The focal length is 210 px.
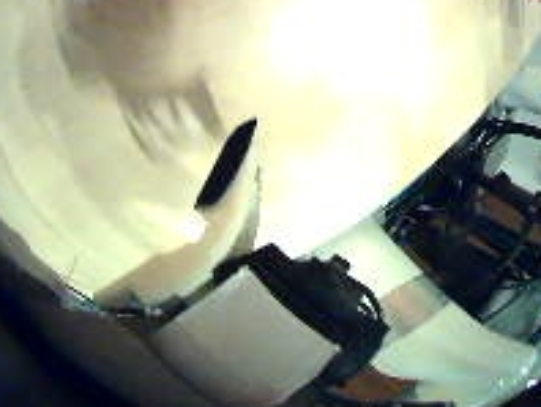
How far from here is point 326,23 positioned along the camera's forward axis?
0.078m

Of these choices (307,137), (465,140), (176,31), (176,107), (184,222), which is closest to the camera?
(176,31)

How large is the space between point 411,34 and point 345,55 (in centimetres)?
6.2

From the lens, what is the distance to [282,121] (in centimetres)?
11.8

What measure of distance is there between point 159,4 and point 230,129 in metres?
0.074

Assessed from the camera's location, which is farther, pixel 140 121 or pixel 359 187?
pixel 359 187

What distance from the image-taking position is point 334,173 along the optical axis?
0.160 metres

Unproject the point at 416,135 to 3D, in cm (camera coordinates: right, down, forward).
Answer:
(13.5, -4.9, 16.0)

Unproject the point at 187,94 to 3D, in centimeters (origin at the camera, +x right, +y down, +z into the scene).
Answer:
(-4.5, -5.0, 9.6)

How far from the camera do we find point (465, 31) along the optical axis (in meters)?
0.091

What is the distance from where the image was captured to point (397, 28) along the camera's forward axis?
84mm

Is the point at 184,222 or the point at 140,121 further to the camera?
the point at 184,222

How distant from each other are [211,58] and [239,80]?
18 millimetres

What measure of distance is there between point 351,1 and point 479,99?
0.791ft

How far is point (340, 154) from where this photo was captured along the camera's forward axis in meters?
0.147

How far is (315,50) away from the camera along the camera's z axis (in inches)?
3.50

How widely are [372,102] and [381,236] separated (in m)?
0.160

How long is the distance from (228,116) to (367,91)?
93 millimetres

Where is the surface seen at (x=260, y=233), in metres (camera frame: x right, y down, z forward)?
(-0.008, 0.025, 0.188)

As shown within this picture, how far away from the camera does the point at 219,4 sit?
65 millimetres

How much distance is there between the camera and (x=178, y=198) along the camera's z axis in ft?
0.474

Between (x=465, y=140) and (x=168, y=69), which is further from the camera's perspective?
(x=465, y=140)

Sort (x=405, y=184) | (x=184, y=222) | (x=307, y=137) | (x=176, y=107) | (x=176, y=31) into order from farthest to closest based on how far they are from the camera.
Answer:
1. (x=405, y=184)
2. (x=184, y=222)
3. (x=307, y=137)
4. (x=176, y=107)
5. (x=176, y=31)
